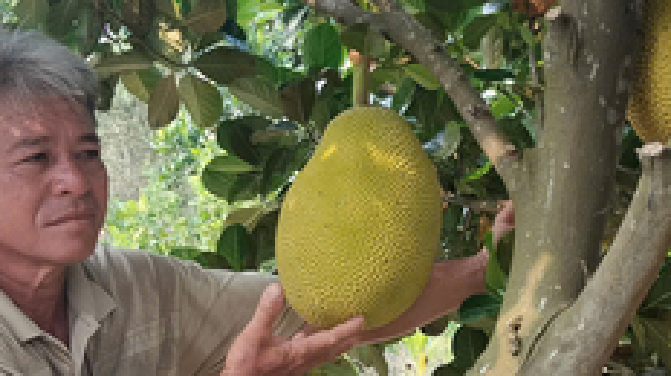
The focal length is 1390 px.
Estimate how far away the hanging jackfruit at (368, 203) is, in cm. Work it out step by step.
Edge pixels: (368, 105), (369, 329)
True size ~ 22.2 cm
Apparent size = sqrt((369 - 368)**2 + (329 - 105)**2) = 224 px
Depth = focal length * true size / apparent size = 1390 * 22.2 / 224 = 137.8 cm
